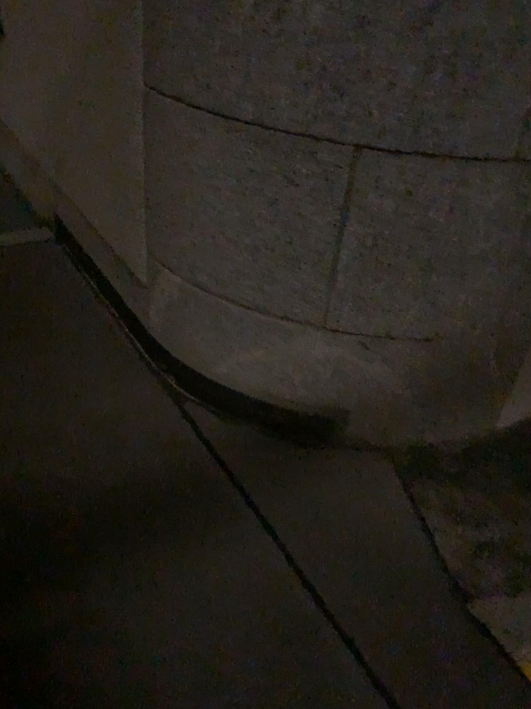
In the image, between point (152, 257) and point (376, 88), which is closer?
point (376, 88)

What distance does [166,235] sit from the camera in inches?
71.1

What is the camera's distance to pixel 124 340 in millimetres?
2266

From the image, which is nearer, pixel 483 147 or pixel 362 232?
pixel 483 147

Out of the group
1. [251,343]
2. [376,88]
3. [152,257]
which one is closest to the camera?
[376,88]

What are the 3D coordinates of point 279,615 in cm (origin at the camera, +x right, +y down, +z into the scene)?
(4, 65, 142)

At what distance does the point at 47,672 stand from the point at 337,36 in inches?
59.4

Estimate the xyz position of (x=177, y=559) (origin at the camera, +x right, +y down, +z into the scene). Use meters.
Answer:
(-0.23, 0.55, 1.52)

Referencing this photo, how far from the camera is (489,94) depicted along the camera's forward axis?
1.27 meters

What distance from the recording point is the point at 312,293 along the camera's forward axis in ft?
5.29

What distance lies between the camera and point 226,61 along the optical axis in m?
1.38

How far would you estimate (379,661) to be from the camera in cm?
135

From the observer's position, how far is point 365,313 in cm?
162

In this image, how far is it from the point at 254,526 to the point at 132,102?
1.28m

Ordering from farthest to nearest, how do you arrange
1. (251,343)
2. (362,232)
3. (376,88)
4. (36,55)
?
(36,55) > (251,343) > (362,232) > (376,88)

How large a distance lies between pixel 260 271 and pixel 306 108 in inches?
18.0

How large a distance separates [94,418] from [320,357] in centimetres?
77

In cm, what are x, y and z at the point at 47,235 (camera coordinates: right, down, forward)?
(-106, -54, 287)

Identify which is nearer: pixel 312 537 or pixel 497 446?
pixel 312 537

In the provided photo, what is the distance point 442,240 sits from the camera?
1.49 m

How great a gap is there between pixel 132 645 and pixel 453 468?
1100 mm

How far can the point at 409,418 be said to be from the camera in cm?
185

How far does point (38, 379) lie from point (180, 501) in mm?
732
